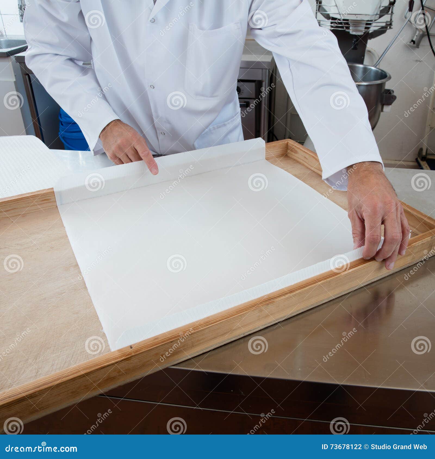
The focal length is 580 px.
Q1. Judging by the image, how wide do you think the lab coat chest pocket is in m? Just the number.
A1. 0.108

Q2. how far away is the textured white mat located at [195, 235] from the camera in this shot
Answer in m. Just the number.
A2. 0.964

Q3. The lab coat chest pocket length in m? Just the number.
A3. 0.153

